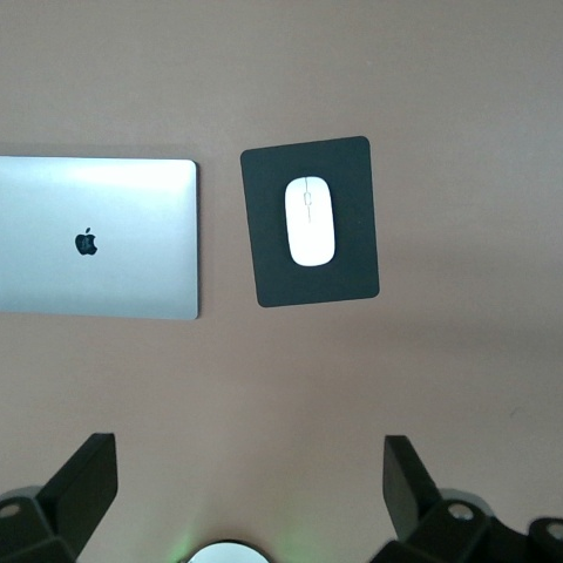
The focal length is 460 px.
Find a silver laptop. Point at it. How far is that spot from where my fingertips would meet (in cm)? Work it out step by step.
Where the fingertips would meet: pixel (249, 458), depth ≈ 16.4 cm
Silver laptop: pixel (82, 235), depth ≈ 61.0 cm
Forward = object depth − fingertip depth = 61.0 − 16.4 = 44.6 cm
Right of the fingertips ≈ -25.3 cm
Down from the fingertips ≈ -13.1 cm
Total distance = √(forward² + right² + down²) = √(44.6² + (-25.3)² + (-13.1)²) = 52.9 cm
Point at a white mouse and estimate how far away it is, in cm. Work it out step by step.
Location: (310, 217)
Edge pixels: (306, 177), (314, 265)
Apparent span = √((314 − 306)² + (265 − 177)²) = 88 px
True span ≈ 11.1 cm
Depth = focal length × true span ÷ apparent span = 460 × 11.1 ÷ 88 = 58.0 cm
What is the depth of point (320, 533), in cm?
69.2
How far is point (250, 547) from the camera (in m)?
0.700
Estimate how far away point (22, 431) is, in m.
0.684
